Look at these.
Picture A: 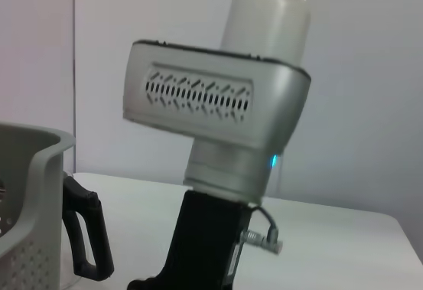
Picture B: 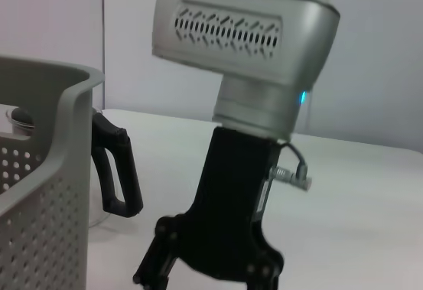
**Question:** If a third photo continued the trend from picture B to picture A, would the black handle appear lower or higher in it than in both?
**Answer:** lower

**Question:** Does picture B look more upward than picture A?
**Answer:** no

